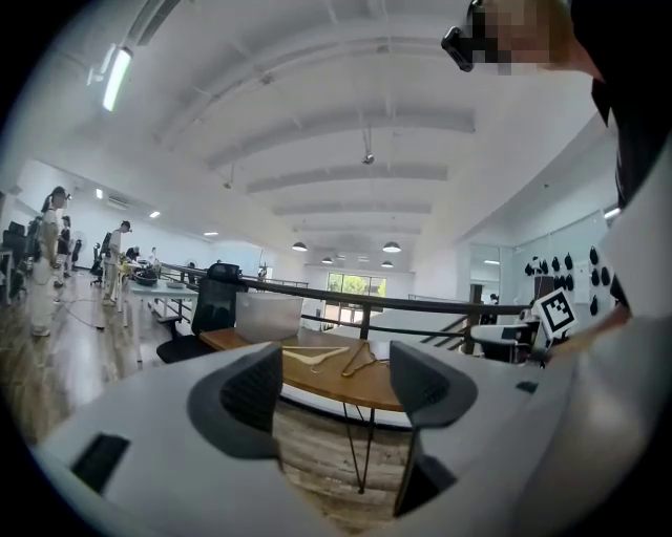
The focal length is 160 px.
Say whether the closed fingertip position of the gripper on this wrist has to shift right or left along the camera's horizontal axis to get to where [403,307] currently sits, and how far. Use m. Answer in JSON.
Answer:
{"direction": "right", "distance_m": 0.491}

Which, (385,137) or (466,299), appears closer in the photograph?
(385,137)

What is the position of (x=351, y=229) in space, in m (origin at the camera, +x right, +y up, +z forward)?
(0.593, 1.409, 5.899)

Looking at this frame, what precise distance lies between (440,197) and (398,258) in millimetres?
3377

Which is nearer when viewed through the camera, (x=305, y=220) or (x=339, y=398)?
(x=339, y=398)

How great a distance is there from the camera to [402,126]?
5.994ft

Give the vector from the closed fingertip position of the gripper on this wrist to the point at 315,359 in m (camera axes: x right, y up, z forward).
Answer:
(-0.096, -0.356, 0.515)

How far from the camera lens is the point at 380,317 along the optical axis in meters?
2.493

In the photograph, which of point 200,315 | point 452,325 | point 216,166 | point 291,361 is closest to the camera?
point 291,361

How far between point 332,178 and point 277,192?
1.863 meters

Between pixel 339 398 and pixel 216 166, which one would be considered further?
pixel 216 166

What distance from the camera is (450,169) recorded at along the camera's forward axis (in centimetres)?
264.8

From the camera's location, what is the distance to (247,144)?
251.5 cm

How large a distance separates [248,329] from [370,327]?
0.835m

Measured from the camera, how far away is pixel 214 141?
220.9 cm

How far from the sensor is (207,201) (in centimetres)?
333.2

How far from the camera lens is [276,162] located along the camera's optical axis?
3.189m

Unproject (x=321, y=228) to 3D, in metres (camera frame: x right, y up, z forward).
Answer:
(-0.555, 1.514, 6.161)

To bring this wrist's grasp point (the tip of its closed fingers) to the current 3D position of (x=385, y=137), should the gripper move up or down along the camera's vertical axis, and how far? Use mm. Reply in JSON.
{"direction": "up", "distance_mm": 2389}

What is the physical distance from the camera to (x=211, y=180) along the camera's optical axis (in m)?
3.273

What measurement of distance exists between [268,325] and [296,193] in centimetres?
454.9

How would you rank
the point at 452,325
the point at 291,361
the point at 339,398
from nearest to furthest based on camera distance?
the point at 339,398 < the point at 291,361 < the point at 452,325

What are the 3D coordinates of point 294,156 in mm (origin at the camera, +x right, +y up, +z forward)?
(-921, 2450, 3047)

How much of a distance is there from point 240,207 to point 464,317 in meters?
6.129

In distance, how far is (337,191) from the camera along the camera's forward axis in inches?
165.71

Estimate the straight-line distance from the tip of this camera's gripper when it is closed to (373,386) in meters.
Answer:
0.515

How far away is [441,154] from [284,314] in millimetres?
3820
